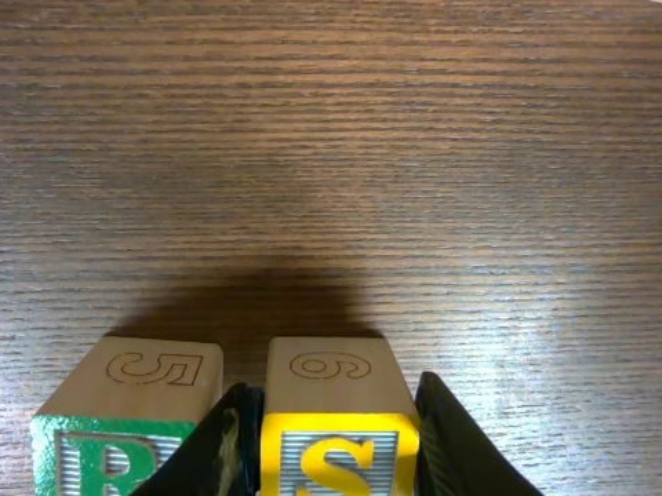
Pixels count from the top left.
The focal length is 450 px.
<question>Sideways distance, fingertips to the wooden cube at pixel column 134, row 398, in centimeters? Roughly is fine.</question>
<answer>4 cm to the left</answer>
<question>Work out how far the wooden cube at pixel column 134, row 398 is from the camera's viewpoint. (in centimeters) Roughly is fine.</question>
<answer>9 cm</answer>
